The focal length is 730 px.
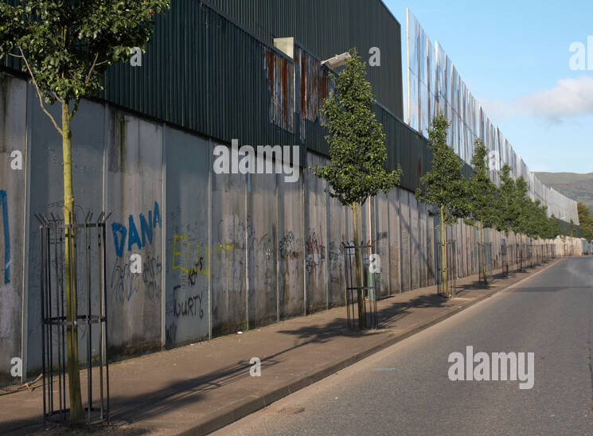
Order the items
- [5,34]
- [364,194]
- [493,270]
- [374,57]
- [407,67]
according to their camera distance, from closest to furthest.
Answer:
[5,34]
[364,194]
[374,57]
[407,67]
[493,270]

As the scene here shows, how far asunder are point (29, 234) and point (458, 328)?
11521 millimetres

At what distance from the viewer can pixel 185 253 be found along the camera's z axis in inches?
581

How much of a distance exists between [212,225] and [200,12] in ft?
15.8

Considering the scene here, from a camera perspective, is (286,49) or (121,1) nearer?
(121,1)

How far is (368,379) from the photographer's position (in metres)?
11.0

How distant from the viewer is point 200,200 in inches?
614

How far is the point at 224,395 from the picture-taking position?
30.2ft

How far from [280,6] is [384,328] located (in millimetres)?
11040

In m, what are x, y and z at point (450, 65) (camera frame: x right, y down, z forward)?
(11.60, -11.49, 55.12)

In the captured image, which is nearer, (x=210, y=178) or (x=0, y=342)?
(x=0, y=342)

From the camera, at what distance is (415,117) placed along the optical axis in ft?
139

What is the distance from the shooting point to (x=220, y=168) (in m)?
16.7

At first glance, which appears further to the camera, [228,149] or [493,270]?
[493,270]

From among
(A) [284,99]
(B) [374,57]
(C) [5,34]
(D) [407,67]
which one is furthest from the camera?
(D) [407,67]

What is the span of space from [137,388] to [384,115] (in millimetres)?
23602

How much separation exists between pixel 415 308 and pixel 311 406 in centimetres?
1504

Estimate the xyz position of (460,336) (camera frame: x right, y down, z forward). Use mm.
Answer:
(3620, 2612, 16398)

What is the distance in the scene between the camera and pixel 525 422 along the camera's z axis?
7.91 metres

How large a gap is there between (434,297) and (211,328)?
15.1 meters

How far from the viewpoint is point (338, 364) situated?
12.1 metres

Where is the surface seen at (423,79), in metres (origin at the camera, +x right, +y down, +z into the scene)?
(7.92, -8.67, 45.57)

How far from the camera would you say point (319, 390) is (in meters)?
10.3
